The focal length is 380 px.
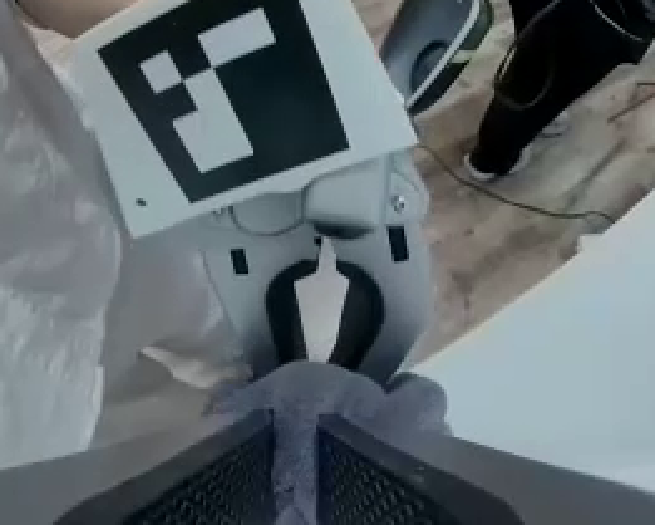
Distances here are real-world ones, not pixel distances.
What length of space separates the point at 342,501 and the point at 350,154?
0.312 ft

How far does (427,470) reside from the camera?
0.074 metres

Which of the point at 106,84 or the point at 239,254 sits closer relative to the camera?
the point at 106,84

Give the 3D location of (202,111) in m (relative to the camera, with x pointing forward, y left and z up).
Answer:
(0.095, 0.034, 0.041)

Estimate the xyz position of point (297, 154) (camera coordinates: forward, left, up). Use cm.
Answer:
(10.5, 0.8, 3.1)

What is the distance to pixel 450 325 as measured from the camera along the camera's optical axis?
1204mm

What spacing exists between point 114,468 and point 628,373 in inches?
20.29

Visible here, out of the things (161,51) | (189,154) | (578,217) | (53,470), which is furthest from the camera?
(578,217)

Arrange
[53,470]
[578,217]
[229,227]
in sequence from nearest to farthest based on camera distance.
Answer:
[53,470], [229,227], [578,217]

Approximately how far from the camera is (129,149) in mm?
100

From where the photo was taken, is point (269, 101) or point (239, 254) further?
point (239, 254)

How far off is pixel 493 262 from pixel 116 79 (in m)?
1.334

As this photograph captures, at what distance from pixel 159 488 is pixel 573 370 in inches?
18.03

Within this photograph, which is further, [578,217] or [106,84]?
[578,217]

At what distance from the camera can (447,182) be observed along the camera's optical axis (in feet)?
4.515

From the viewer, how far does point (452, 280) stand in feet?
4.108

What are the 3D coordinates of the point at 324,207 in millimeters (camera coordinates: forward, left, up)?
(112, 1, 16)

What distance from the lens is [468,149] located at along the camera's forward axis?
4.652ft

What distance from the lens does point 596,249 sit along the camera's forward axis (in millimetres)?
430

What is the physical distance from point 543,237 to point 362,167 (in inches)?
55.33

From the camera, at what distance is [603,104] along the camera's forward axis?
4.834 feet

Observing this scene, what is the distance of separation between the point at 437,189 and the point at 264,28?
54.04 inches

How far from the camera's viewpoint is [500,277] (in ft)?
4.077
